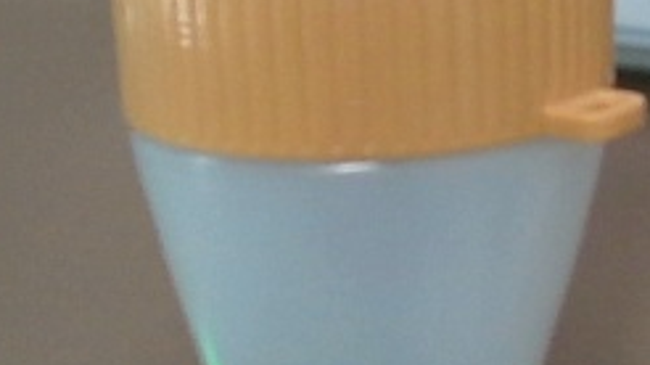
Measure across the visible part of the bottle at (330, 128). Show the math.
Physical size ≈ 4.5 cm
Edge pixels: (138, 159), (611, 83)
Apparent size = sqrt((611 - 138)^2 + (159 - 83)^2) = 479 px
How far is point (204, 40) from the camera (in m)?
0.086
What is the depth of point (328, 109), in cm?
8.5
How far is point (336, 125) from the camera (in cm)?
8.5
